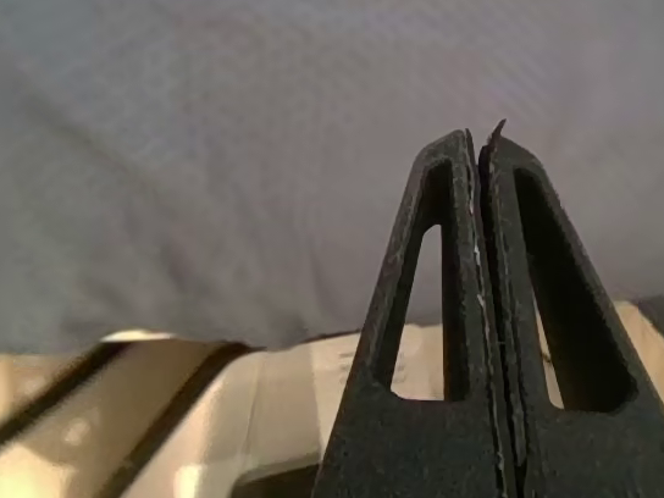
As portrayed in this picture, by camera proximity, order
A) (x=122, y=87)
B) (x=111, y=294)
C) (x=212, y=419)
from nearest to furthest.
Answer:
(x=122, y=87) → (x=111, y=294) → (x=212, y=419)

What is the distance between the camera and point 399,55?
14.20 inches

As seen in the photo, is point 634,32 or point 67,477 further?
point 67,477

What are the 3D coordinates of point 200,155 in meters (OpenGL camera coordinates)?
(-0.055, 0.040, -0.341)

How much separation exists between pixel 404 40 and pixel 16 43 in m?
0.163

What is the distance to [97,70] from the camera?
31.4 centimetres

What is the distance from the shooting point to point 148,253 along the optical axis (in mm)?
376

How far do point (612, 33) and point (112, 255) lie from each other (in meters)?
0.273

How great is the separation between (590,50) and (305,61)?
0.514 feet

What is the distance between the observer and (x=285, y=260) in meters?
0.400

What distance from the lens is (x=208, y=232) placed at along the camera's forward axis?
1.219 ft

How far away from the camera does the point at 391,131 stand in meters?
0.368

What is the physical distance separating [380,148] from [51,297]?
0.166 m

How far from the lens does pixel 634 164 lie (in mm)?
415

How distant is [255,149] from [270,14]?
0.192 ft

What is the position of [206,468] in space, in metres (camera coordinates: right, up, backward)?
(-0.104, -0.185, -0.702)

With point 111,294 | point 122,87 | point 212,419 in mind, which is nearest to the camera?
point 122,87

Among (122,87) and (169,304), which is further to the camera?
(169,304)

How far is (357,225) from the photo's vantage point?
0.388 meters

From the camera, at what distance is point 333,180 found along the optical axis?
0.370 m

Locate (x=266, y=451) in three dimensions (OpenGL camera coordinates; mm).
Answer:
(-55, -176, -720)

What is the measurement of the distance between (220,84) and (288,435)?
18.02 inches
